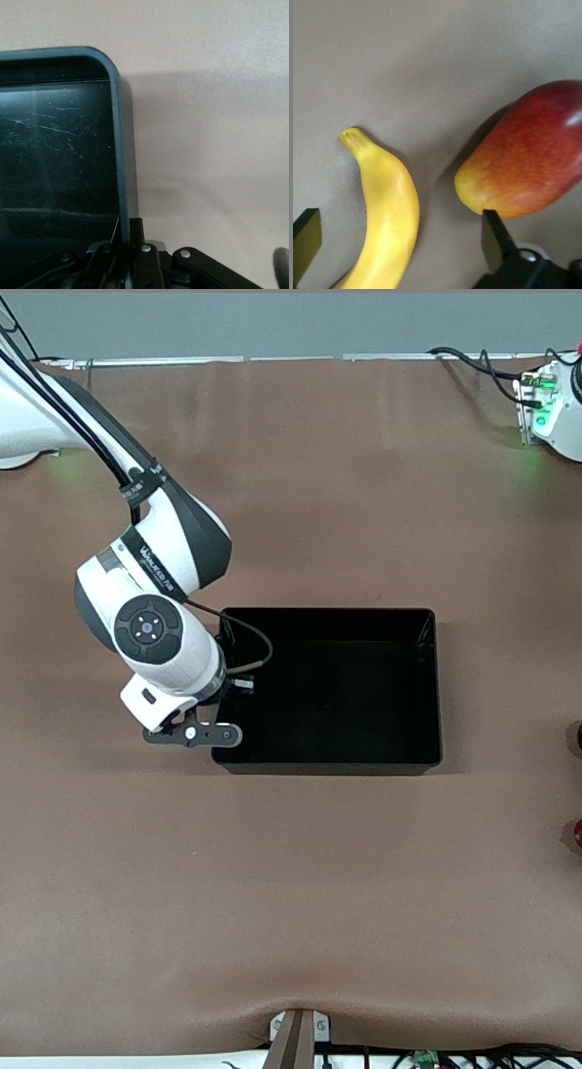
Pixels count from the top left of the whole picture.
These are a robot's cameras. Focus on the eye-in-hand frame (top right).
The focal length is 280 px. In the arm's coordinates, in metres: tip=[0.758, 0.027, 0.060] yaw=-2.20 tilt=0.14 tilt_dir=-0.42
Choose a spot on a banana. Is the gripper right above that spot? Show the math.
Banana: at (386, 210)
Going straight down, the gripper lands at: (405, 209)
Error right in the image ≈ -0.013 m
Error up in the image ≈ -0.001 m
Image right, in the arm's axes = (cos(yaw), sin(yaw)) = (cos(-2.20), sin(-2.20)) = (-0.589, -0.808)
Image up, in the arm's axes = (-sin(yaw), cos(yaw)) = (0.808, -0.589)
Move = error right * image right + error up * image up = -0.013 * (-0.589, -0.808) + (-0.001) * (0.808, -0.589) = (0.007, 0.011) m
Goal = tip + move = (0.758, 0.027) + (0.007, 0.011) = (0.765, 0.038) m
Distance to move = sqrt(0.007^2 + 0.011^2) = 0.013 m
Lined up (within 0.02 m)? 0.013 < 0.02, so yes
